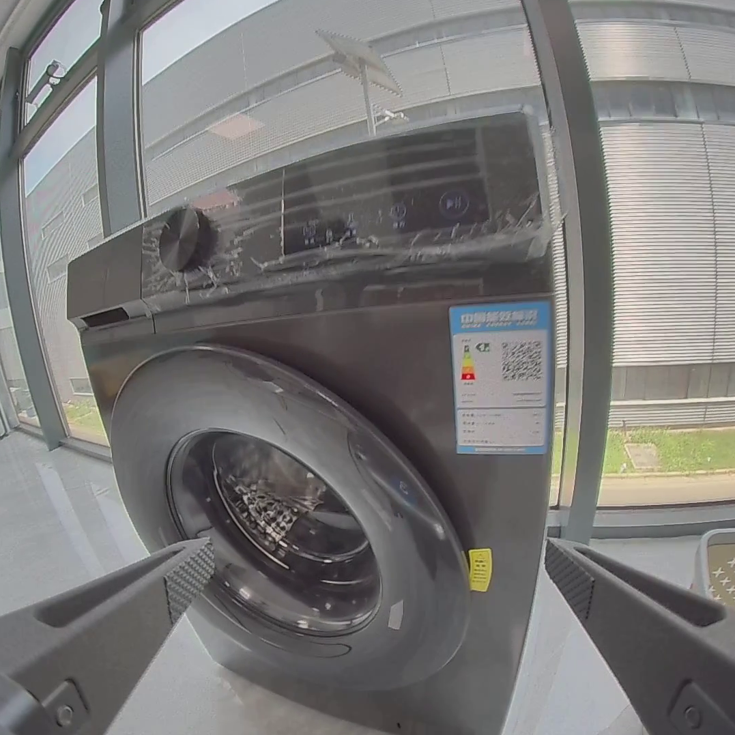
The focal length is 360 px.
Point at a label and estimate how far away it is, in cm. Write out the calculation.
Position in the image: (502, 377)
Opposite edges: (453, 380), (551, 377)
Span in pixels = √((551 - 453)² + (380 - 377)²) = 98 px
True span ≈ 6.7 cm
Distance from the camera = focal length × true span / span in pixels = 360 × 6.7 / 98 = 24.6 cm
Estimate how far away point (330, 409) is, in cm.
28.8
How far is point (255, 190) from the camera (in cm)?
26.5
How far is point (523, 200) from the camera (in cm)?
19.3
